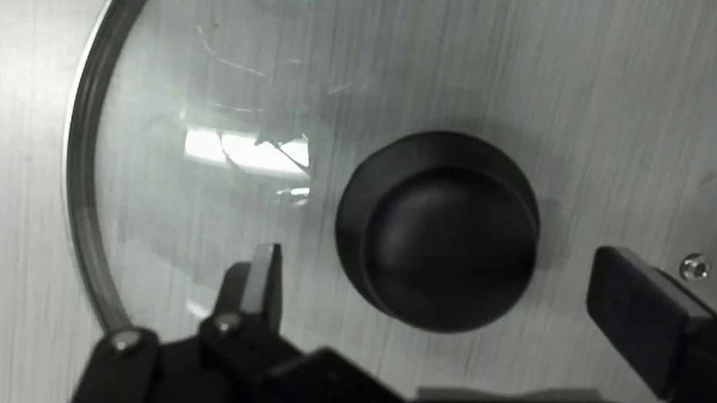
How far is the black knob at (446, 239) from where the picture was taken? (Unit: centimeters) 15.8 centimetres
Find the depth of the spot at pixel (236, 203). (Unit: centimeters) 20.4 centimetres
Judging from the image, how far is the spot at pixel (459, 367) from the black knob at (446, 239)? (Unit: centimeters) 8.6 centimetres
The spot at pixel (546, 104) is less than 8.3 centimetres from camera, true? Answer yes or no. No
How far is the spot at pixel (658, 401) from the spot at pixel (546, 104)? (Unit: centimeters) 12.7 centimetres
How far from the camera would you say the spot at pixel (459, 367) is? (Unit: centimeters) 22.3 centimetres
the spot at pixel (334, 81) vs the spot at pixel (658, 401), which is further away The spot at pixel (658, 401)
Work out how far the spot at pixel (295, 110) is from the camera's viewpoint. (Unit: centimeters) 19.7 centimetres
